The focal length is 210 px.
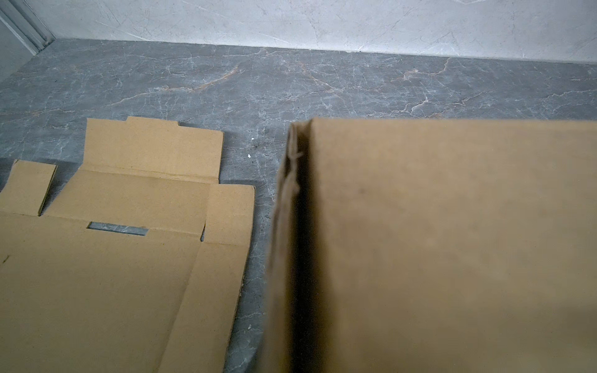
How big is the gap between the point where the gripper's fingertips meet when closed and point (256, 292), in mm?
88

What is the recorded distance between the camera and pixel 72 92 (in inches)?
11.66

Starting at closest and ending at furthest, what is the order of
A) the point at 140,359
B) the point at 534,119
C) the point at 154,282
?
the point at 140,359
the point at 154,282
the point at 534,119

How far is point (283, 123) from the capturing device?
26.3 centimetres

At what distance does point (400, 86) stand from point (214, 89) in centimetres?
26.8

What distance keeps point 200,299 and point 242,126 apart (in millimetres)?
179

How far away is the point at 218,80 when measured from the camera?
0.309 m

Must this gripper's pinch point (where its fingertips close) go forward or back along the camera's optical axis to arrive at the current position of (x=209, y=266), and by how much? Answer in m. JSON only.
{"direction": "forward", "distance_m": 0.080}

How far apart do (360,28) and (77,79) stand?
17.66 inches

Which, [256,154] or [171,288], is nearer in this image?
[171,288]

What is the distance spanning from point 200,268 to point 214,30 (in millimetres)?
378

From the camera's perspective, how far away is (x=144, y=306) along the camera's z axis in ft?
0.531

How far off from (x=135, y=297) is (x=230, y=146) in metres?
0.154

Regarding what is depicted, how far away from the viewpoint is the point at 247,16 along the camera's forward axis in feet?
1.160

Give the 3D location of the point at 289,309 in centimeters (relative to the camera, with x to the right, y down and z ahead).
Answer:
(-0.3, 4.5, 7.6)

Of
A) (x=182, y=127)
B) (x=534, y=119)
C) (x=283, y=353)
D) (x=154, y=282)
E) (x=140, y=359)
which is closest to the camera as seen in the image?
(x=283, y=353)

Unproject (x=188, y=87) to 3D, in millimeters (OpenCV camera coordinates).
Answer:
(-157, -120, 300)

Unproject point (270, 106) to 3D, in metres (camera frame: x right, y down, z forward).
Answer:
(-0.038, -0.089, 0.281)

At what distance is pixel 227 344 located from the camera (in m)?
0.148

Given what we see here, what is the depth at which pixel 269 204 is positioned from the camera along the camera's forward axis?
8.16 inches

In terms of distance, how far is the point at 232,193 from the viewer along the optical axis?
191 millimetres

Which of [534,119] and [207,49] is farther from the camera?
[207,49]

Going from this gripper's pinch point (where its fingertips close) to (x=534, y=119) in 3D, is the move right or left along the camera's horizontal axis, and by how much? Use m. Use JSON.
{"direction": "right", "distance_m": 0.307}

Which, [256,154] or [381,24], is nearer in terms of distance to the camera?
[256,154]

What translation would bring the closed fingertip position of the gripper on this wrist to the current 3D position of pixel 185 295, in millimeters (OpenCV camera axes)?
(-88, 36, 70)

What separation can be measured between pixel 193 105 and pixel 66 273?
0.203 metres

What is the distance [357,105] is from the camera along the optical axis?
0.282 meters
